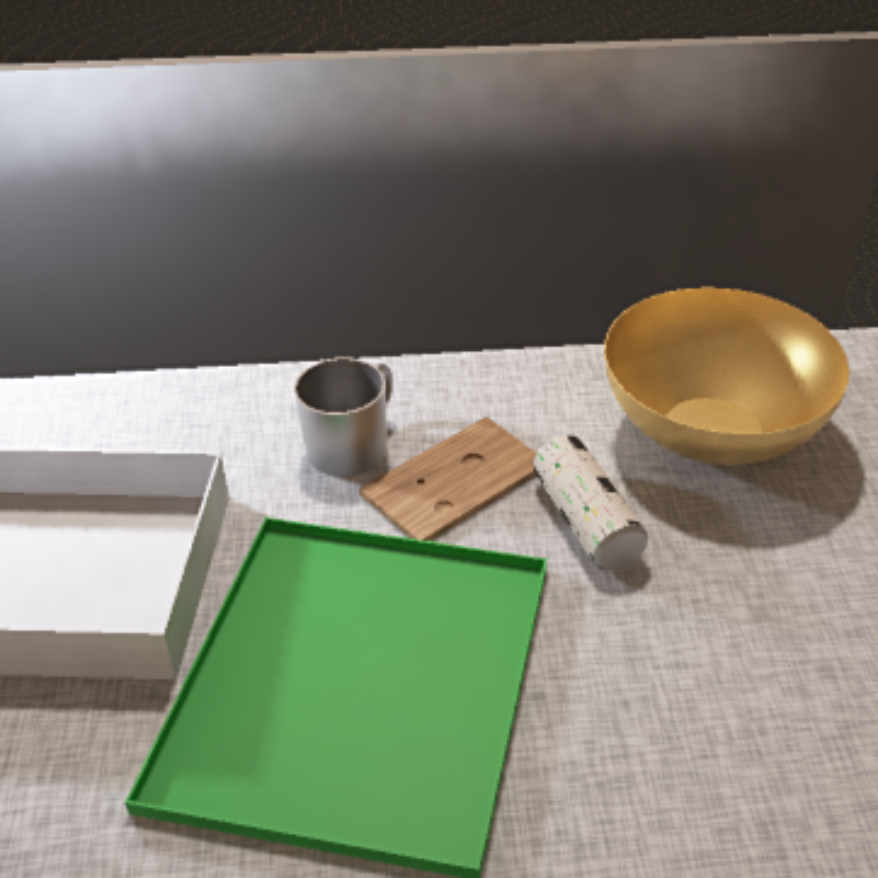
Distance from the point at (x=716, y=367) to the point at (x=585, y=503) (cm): 27.1
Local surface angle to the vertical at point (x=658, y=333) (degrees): 30
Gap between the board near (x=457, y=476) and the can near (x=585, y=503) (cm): 0.7
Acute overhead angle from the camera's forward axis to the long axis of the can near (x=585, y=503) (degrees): 19
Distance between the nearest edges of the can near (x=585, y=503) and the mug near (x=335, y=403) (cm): 14.5
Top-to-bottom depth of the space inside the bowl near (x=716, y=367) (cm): 9.1
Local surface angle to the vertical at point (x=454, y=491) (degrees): 88
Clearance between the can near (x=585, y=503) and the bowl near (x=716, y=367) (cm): 4.8
